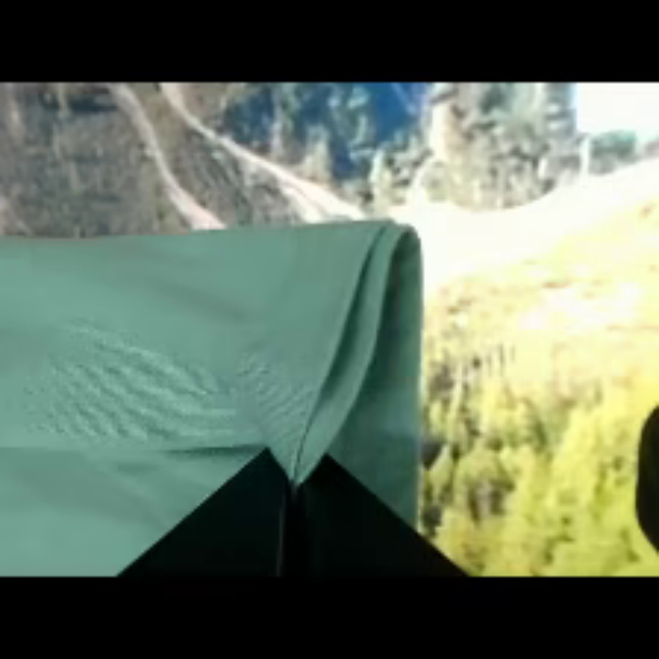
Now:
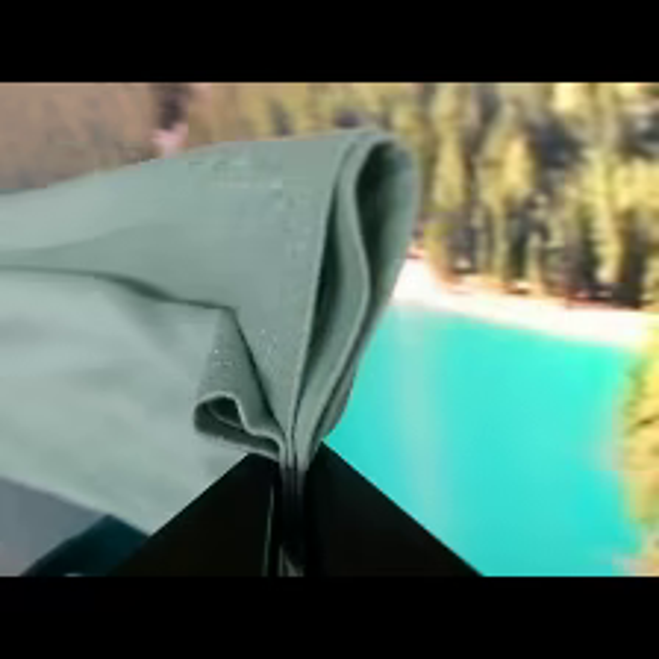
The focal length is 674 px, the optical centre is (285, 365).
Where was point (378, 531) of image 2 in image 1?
on the gripper
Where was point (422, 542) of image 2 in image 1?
on the gripper
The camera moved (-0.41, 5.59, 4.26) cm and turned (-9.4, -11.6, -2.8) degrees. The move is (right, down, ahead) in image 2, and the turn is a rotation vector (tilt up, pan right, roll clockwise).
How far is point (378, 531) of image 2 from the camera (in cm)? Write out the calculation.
In image 1: it moves with the camera, so can't triangulate
Depth ≈ 13.9 cm
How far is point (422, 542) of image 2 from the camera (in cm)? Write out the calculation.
In image 1: it moves with the camera, so can't triangulate
Depth ≈ 13.4 cm
